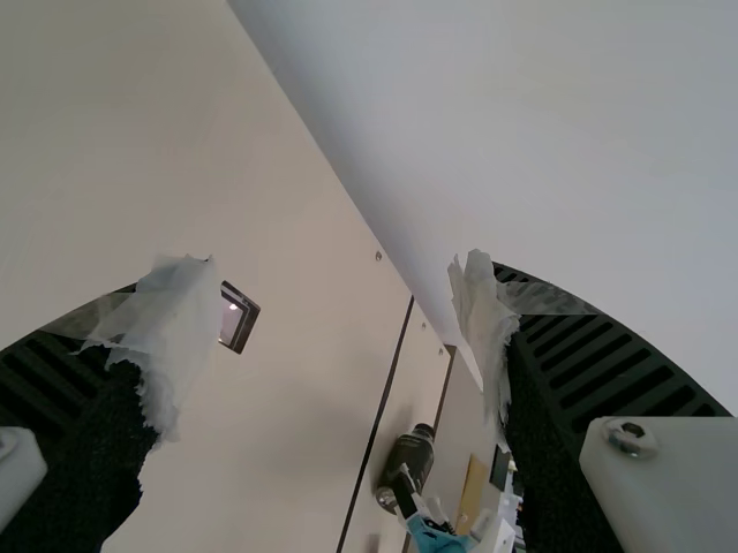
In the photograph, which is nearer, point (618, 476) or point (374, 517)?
point (618, 476)

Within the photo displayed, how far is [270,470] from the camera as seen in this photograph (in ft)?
1.683

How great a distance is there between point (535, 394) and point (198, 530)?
45.2 cm

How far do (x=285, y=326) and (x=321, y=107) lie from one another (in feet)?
0.860

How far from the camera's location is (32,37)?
0.266 metres

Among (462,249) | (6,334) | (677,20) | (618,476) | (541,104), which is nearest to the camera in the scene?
(618,476)

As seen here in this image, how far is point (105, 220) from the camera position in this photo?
314 millimetres

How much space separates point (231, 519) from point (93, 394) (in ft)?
1.511

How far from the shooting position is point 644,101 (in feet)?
1.329

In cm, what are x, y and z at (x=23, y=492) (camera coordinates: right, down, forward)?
(-4.9, 3.2, 6.3)

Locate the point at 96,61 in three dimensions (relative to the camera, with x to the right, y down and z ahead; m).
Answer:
(-0.183, -0.139, 0.298)

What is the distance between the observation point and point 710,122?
40.2cm

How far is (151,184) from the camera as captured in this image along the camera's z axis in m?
0.344

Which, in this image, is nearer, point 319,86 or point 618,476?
point 618,476

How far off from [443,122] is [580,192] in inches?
7.12

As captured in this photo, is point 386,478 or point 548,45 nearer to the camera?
point 548,45

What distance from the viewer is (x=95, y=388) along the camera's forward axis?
0.079 meters

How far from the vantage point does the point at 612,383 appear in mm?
79

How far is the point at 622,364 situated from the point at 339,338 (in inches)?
21.67

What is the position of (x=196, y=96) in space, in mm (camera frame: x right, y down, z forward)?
(-144, -144, 373)

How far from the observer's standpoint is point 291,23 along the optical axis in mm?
445

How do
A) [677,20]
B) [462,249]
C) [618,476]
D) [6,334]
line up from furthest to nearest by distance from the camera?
[462,249], [677,20], [6,334], [618,476]

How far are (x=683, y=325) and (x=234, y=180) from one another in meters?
0.661
